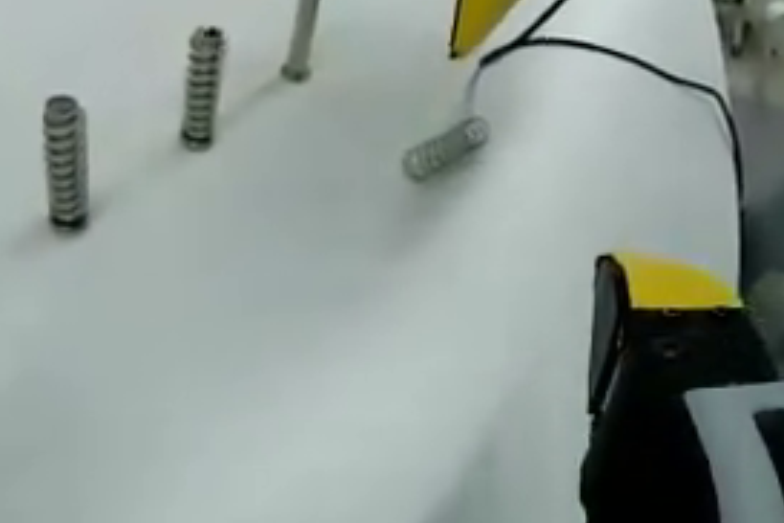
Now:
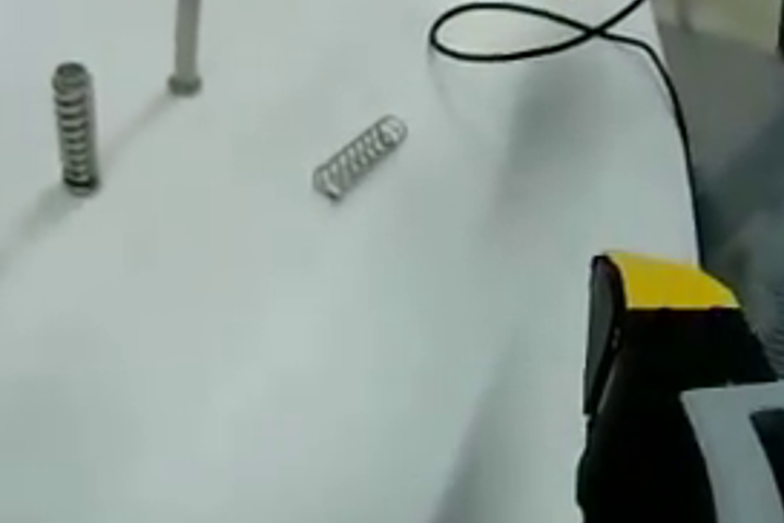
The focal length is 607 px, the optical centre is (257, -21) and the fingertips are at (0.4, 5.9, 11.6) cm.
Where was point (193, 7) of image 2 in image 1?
[313, 2]
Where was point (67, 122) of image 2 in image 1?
[196, 78]
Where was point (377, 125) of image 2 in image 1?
[464, 124]
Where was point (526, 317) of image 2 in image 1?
[553, 323]
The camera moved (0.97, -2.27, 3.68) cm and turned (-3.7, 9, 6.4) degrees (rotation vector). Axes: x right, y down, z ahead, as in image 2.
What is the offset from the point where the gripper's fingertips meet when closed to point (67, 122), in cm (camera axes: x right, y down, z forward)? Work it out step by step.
In image 1: (196, 78)
Lens distortion: too large to triangulate
Estimated depth ~ 20.9 cm
Right of the camera ~ -6.9 cm
Down from the camera ~ 5.2 cm
Offset = (right, down, depth) - fingertips = (-6.9, 5.2, 20.9) - (0.4, 5.9, 11.6) = (-7.3, -0.7, 9.3) cm
Is that point where the fingertips would close? no
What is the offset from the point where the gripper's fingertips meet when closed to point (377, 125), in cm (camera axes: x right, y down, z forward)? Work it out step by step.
In image 1: (464, 124)
Lens distortion: large, but it has little effect on this depth
Corrected for the turn = (464, 124) rotated by (3.7, -9, -6.4) degrees = (372, 61)
Shift in y = 61 - 125 = -64 px
Pixels from centre = 61 - (-21) = 82 px
Depth = (focal length * move down - pixels from centre * move ahead) / shift = (607 * (-2.27) - 82 * 3.68) / (-64) = (-1377.89 - 301.76) / (-64) = -1679.65 / (-64) = 26.2 cm
Right of the camera ~ 5.4 cm
Down from the camera ~ 6.5 cm
Offset = (right, down, depth) - fingertips = (5.4, 6.5, 26.2) - (0.4, 5.9, 11.6) = (5.0, 0.6, 14.6) cm
Is that point where the fingertips would close? no
